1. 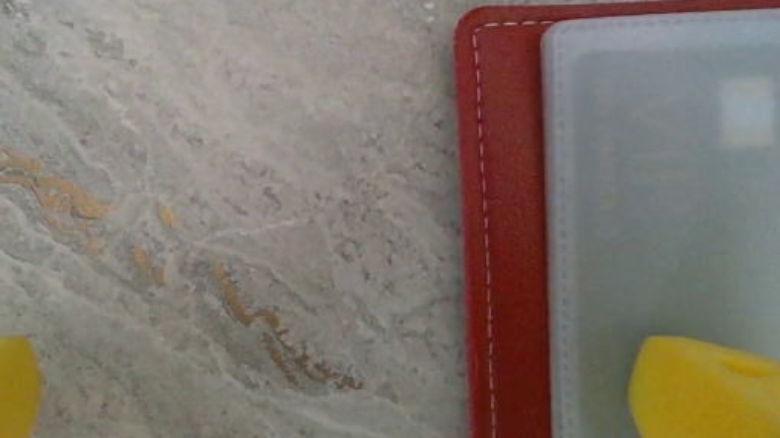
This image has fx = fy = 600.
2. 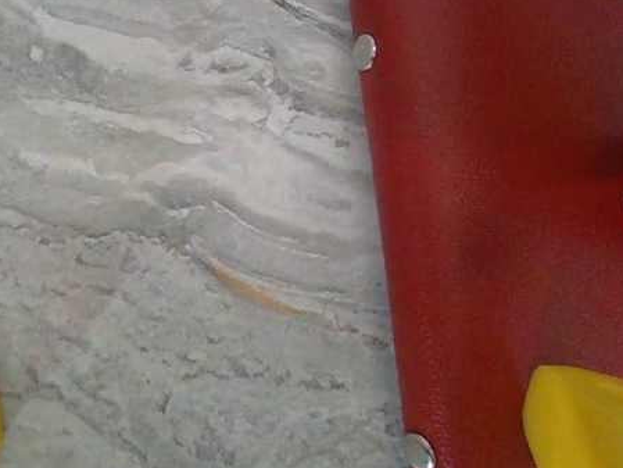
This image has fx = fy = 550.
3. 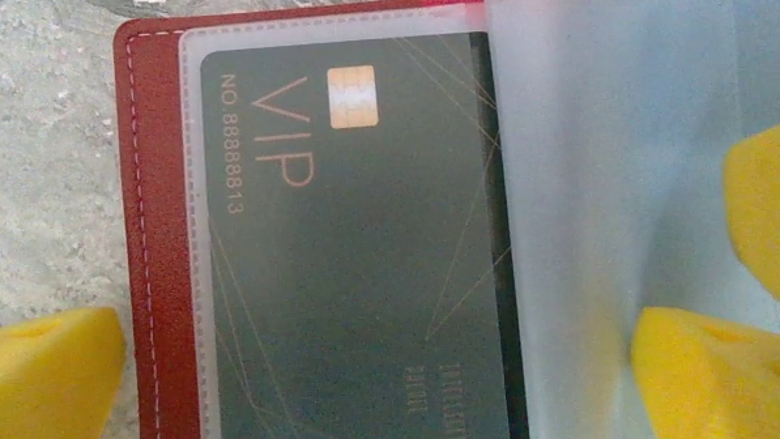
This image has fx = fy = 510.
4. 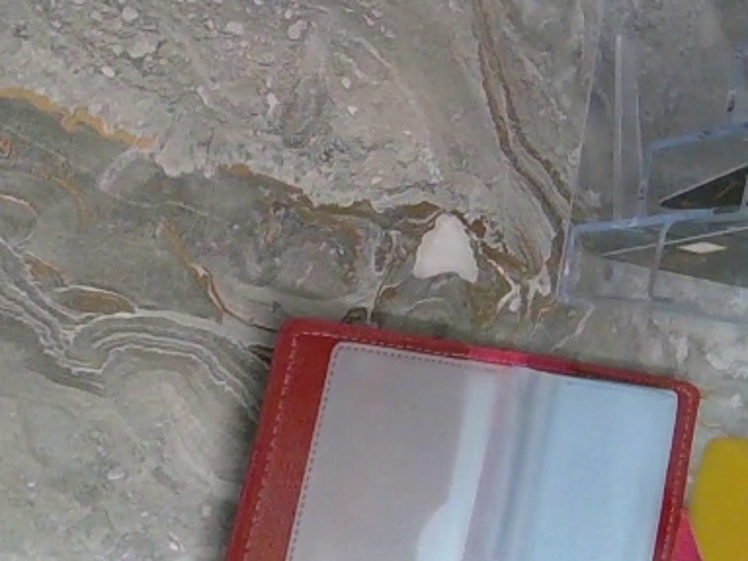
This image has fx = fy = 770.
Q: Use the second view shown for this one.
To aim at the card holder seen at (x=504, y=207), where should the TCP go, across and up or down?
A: 1.7 in to the right; 1.1 in up
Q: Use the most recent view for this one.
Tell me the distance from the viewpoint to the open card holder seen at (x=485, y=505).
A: 8.2 in
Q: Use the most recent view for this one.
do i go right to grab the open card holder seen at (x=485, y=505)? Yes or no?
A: Yes
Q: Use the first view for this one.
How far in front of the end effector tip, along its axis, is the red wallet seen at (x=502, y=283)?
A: 0.5 in
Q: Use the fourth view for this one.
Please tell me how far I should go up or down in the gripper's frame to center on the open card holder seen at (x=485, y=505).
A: 3.8 in down
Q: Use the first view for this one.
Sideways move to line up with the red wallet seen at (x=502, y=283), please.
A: 1.1 in to the right
